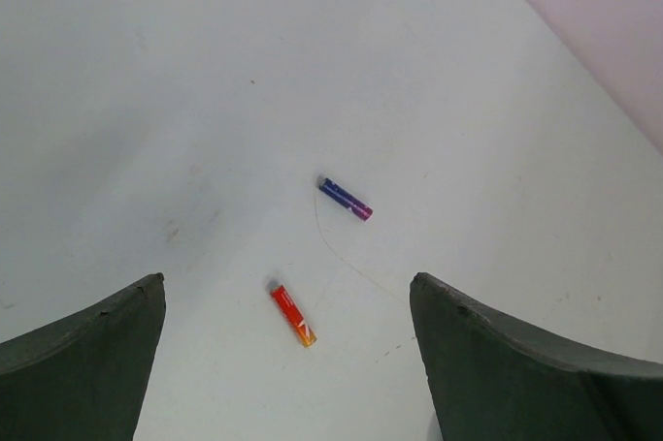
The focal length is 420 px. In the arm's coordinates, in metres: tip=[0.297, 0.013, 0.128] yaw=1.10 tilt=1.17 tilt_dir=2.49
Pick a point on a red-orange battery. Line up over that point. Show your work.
Red-orange battery: pixel (281, 296)
Where the gripper would land: (211, 311)
Gap right in the picture ≈ 0.043 m
Gap up in the picture ≈ 0.011 m
Picture right, in the arm's axes = (cos(yaw), sin(yaw)) = (cos(1.10), sin(1.10)) = (0.454, 0.891)
Picture up, in the arm's axes = (-sin(yaw), cos(yaw)) = (-0.891, 0.454)
Move = gap right × picture right + gap up × picture up = 0.043 × (0.454, 0.891) + 0.011 × (-0.891, 0.454) = (0.010, 0.043) m
New position = tip + move = (0.297, 0.013) + (0.010, 0.043) = (0.307, 0.056) m
Length of the move = √(0.010² + 0.043²) = 0.044 m
Lined up already (within 0.02 m)? 0.044 ≥ 0.02, so no
